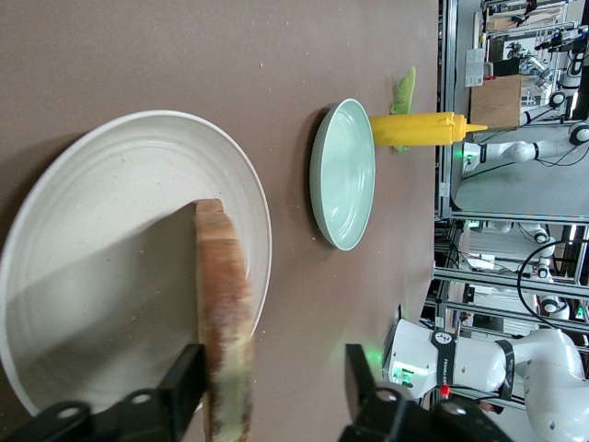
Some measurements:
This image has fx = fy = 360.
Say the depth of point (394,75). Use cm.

Maybe 74.2 cm.

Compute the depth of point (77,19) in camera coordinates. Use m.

0.184 m or so.

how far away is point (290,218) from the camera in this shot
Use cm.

It's 39.6 cm away.

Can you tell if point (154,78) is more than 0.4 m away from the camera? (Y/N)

N

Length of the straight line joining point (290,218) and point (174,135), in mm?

Around 191 mm, point to point.

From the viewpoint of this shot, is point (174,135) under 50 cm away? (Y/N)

Y

